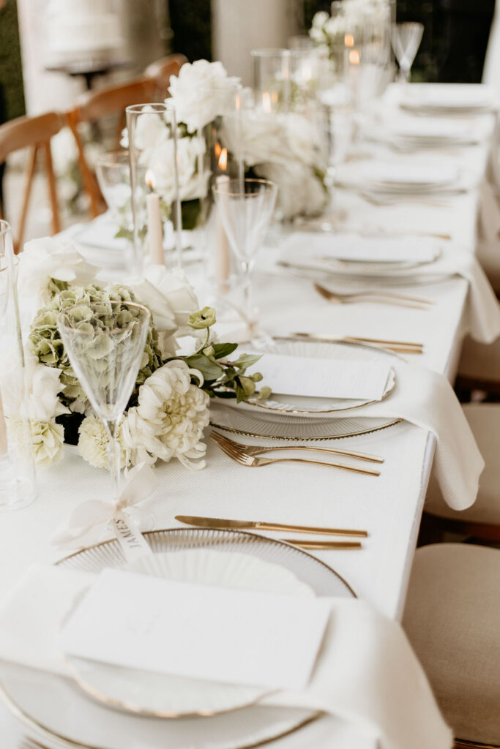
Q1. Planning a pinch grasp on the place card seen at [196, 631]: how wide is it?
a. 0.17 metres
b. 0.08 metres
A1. b.

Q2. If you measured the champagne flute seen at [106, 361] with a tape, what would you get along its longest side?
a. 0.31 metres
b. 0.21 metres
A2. b.

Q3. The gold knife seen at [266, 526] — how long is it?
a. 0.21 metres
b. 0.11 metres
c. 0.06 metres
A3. a.

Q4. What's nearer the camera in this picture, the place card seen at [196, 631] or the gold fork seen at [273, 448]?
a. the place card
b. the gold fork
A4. a.

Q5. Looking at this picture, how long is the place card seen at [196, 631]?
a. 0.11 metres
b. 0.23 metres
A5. b.

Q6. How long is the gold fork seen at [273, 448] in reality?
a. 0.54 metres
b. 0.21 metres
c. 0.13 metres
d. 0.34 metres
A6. b.

